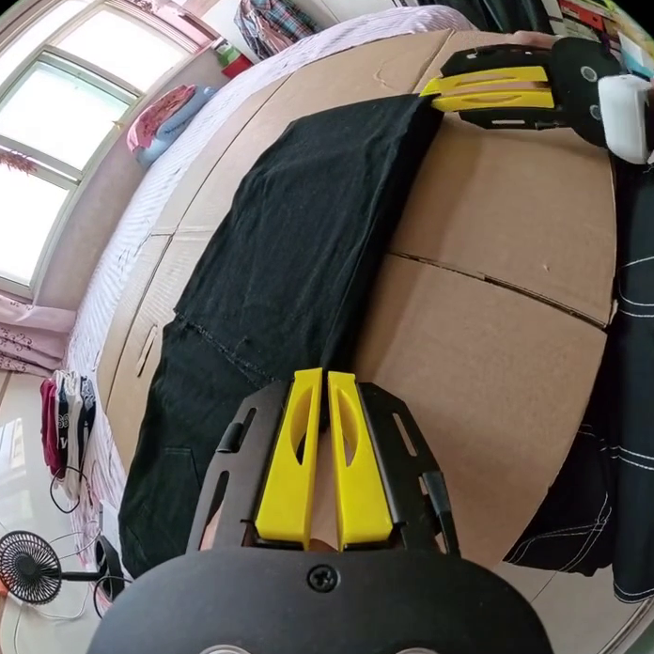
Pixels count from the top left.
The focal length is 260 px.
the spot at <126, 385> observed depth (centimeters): 59.8
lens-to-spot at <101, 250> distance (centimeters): 209.4
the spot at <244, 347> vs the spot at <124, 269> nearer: spot at <244, 347>
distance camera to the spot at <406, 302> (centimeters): 25.6
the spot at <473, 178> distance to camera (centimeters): 25.7
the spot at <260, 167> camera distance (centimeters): 42.7
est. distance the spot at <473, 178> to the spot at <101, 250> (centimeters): 313.4
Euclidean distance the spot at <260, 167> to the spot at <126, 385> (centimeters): 64.5
